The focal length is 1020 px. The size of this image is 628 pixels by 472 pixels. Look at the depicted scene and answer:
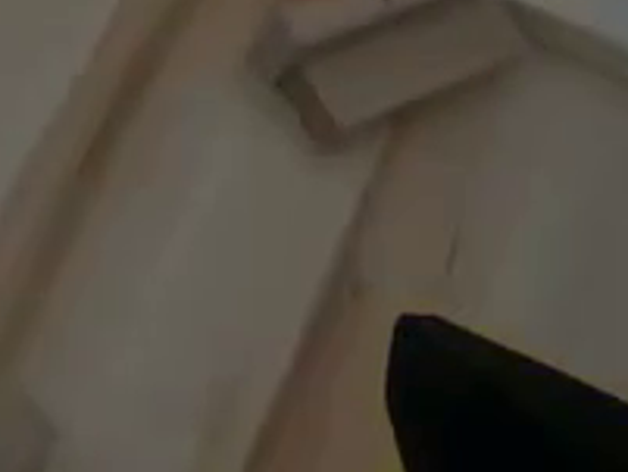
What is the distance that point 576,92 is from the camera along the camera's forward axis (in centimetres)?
36.4

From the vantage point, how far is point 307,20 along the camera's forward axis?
306 mm

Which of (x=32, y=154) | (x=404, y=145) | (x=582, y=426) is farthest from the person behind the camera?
(x=404, y=145)

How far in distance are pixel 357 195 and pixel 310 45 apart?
0.048 meters

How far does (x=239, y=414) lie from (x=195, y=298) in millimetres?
34

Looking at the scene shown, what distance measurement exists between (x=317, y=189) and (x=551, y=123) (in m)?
0.087

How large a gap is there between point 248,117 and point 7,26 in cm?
7.9

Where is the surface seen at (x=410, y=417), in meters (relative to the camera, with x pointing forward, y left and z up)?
(0.109, -0.009, -0.018)

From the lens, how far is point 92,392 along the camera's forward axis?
268mm

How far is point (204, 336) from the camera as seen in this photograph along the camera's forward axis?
286mm

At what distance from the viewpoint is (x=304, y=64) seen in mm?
314

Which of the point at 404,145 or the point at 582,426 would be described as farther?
the point at 404,145

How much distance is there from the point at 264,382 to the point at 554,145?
130 millimetres

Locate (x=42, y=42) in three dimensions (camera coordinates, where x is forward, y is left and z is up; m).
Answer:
(0.297, 0.081, 0.059)

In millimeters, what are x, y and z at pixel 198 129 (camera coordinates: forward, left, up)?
(306, 35, 32)

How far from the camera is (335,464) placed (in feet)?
0.946

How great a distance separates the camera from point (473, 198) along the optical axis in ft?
1.096

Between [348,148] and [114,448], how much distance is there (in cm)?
11.9

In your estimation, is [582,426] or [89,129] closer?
[582,426]

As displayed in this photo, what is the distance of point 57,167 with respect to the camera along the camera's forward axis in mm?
286

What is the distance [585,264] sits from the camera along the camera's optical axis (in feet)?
1.119

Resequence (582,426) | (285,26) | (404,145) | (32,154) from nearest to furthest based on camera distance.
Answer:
(582,426) < (32,154) < (285,26) < (404,145)
